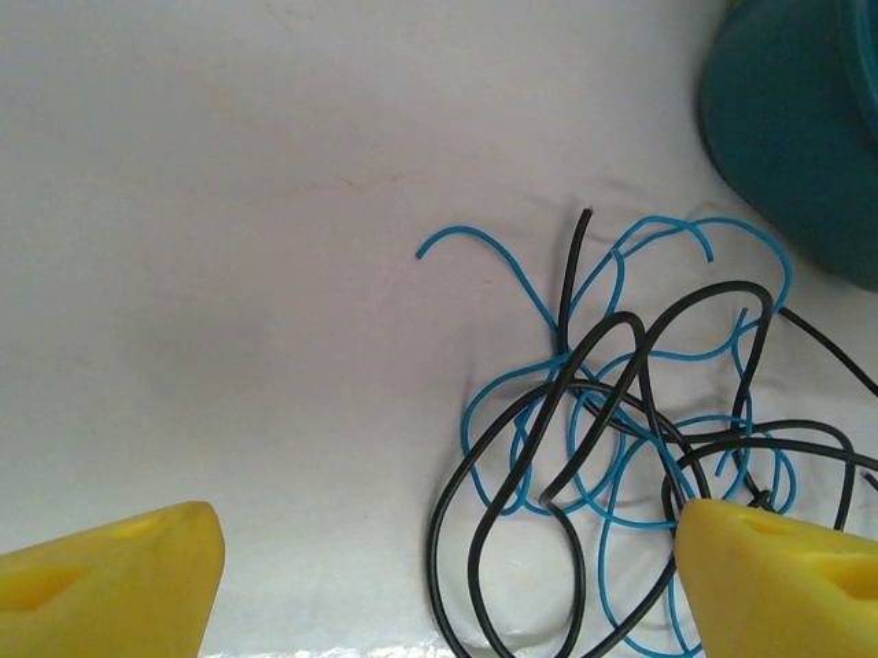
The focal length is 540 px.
Operator: How far are the tips of the gripper jaws from the teal bin at (788, 102), in cm?
Robot: 16.8
